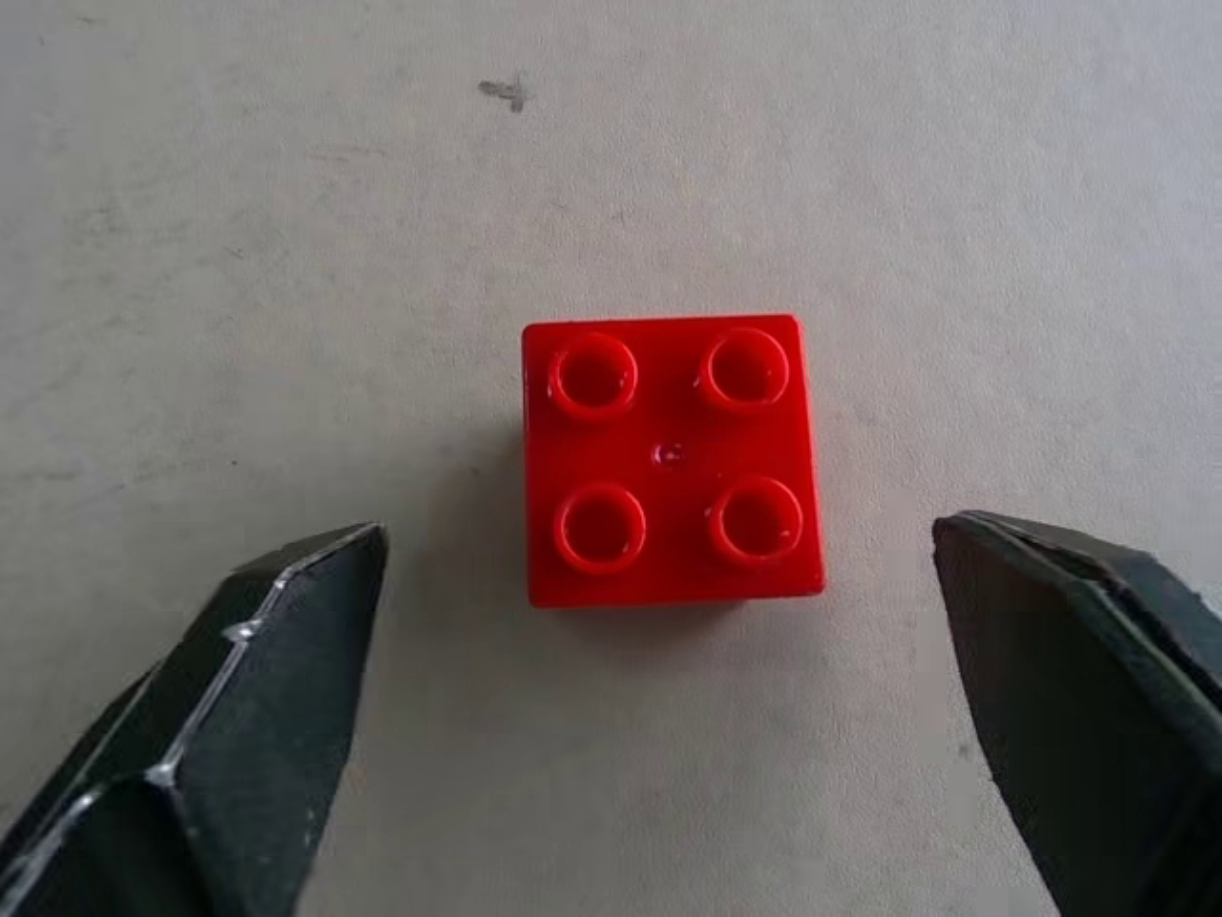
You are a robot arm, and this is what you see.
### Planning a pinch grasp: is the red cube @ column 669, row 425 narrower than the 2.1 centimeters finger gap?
No.

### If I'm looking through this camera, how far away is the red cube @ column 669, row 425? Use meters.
0.090

